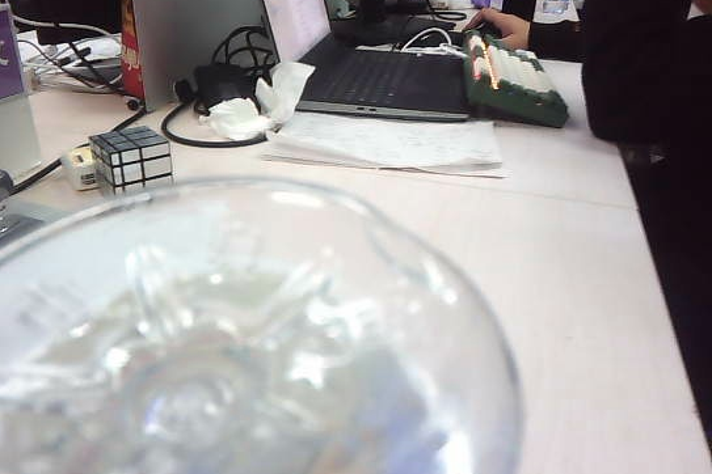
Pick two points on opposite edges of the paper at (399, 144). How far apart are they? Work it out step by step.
True size ≈ 26.7 cm
Endpoints: (268, 138), (499, 149)
Size in the image = √((499 - 268)² + (149 - 138)²) = 231 px
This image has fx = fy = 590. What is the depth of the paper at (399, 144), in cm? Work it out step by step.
Distance = focal length × true size / size in the image = 590 × 26.7 / 231 = 68.2 cm
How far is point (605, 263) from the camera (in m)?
0.467
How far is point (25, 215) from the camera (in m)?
0.534
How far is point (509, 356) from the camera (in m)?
0.368
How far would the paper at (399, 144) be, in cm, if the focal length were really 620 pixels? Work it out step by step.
Distance = focal length × true size / size in the image = 620 × 26.7 / 231 = 71.7 cm
